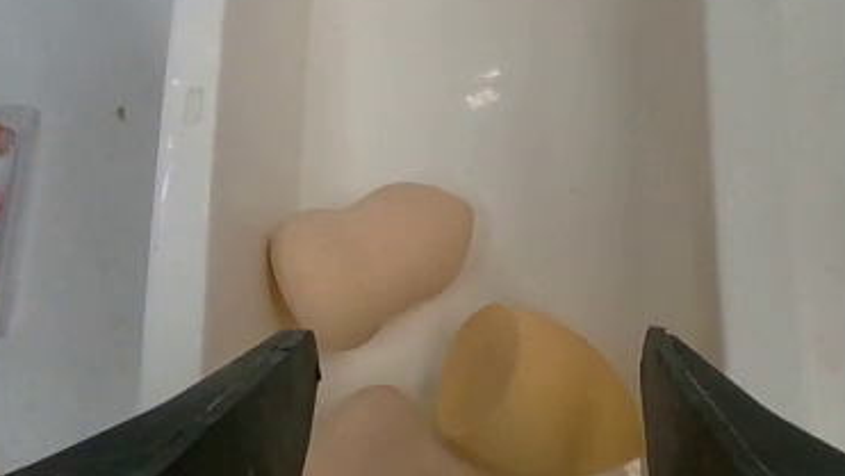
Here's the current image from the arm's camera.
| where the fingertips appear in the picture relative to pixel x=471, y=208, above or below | below |
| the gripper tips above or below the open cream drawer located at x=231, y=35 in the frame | below |
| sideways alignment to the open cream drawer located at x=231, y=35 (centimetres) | 6.5 to the left |
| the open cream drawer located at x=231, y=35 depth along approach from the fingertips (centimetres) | 10.1 |
